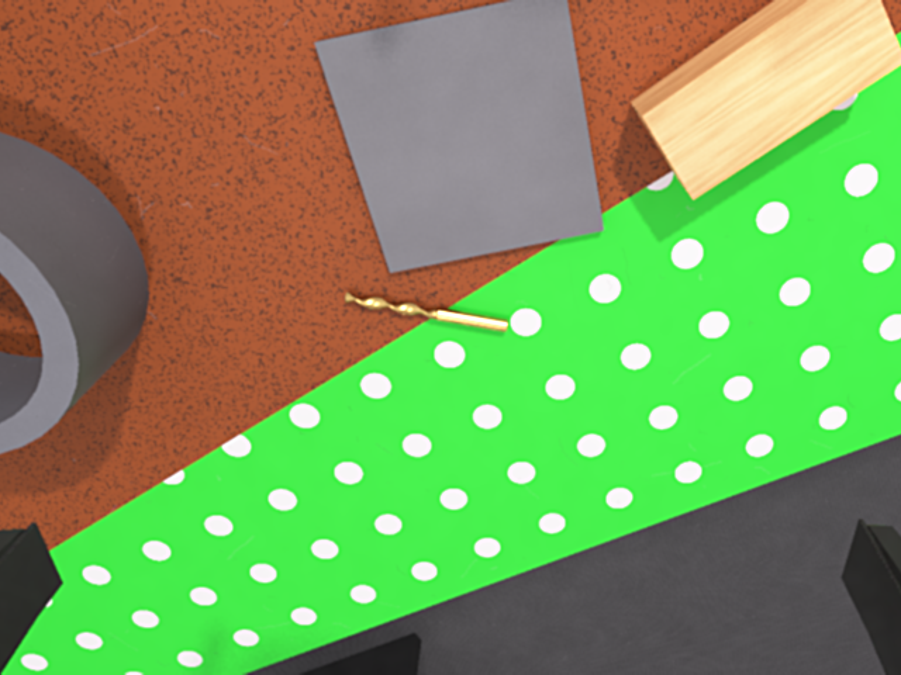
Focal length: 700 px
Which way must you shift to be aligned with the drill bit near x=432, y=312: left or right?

Left

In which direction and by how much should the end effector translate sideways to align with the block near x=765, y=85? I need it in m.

0.08 meters to the right

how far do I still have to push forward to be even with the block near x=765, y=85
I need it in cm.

15 centimeters

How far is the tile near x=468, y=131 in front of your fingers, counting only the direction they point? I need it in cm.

17 centimeters

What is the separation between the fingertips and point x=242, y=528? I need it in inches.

10 inches

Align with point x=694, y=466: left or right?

Right

